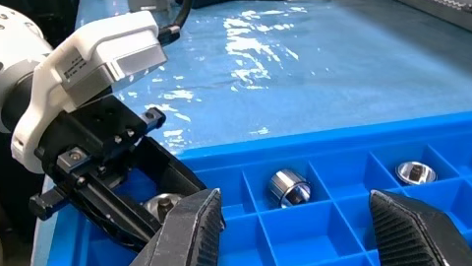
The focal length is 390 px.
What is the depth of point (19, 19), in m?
0.240
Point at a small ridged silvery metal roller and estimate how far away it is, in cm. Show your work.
Pixel: (288, 188)
Edge pixels: (268, 192), (307, 183)
Apparent size = sqrt((307 - 268)^2 + (192 - 183)^2) = 40 px
Physical size: about 2.8 cm
Depth = focal length * physical size / apparent size = 390 * 2.8 / 40 = 27.3 cm
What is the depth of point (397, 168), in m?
0.292
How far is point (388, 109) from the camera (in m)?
0.437
